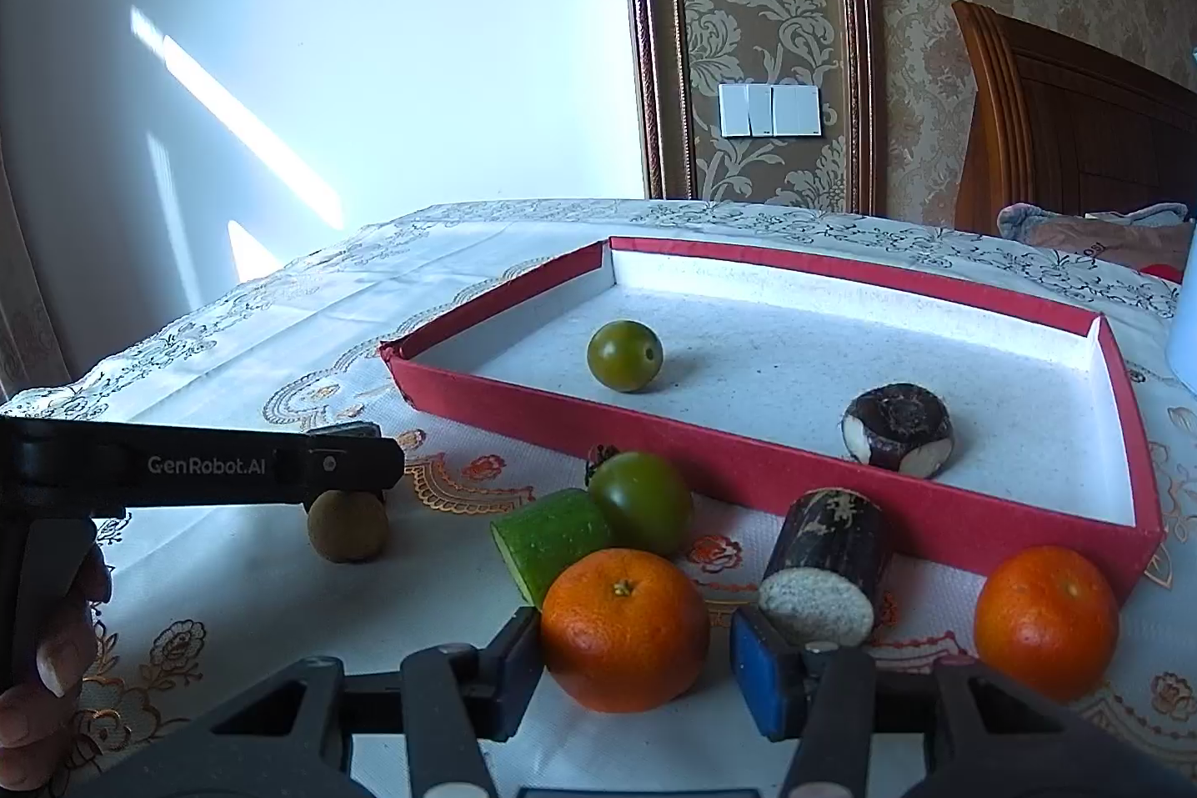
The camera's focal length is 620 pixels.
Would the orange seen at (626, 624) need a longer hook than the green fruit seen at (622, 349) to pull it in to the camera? No.
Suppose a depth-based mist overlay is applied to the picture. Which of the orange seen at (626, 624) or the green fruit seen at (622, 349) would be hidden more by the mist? The green fruit.
